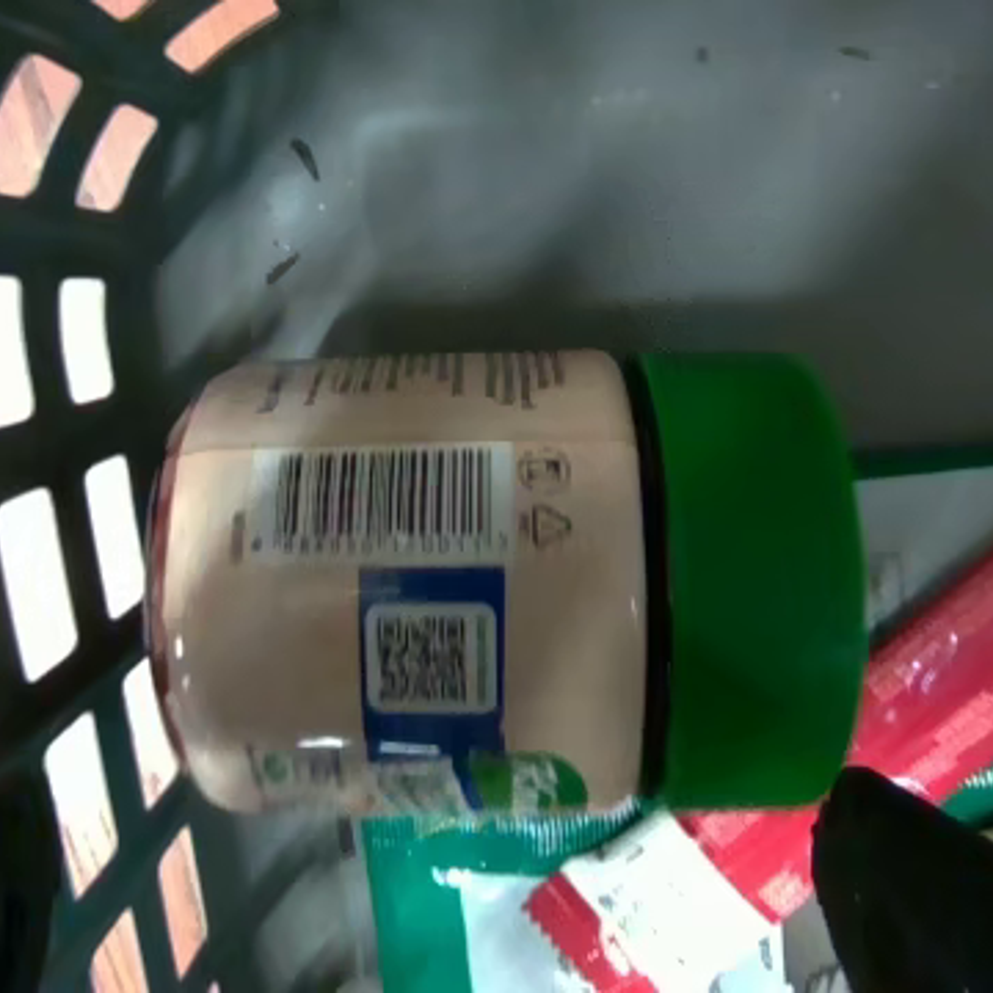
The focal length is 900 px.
**Question:** In an upside-down mirrored copy of this picture, flipped only top to bottom, which half holds the green lid: right or left?
1) left
2) right
**Answer:** 2) right

**Question:** From the camera's view, is the claim 'the jar is not left of the green lid' mistaken?
1) yes
2) no
**Answer:** 1) yes

